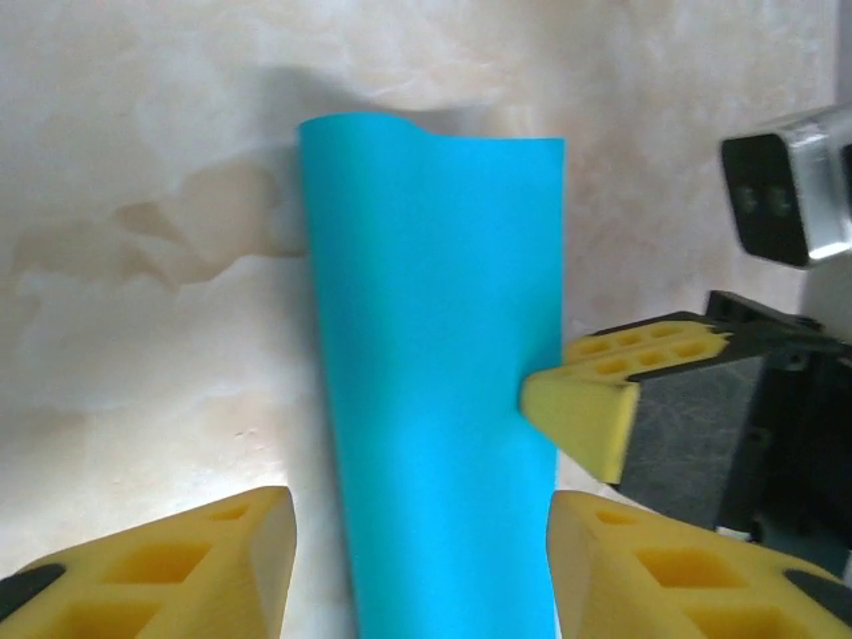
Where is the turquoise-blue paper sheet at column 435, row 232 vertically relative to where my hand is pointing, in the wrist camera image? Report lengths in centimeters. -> 3.1 up
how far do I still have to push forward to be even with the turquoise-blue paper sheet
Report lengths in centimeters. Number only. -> 7.2
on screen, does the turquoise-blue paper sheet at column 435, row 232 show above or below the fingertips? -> above
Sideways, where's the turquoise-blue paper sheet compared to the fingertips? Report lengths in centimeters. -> 0.4 to the right
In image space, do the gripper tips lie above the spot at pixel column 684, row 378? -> no
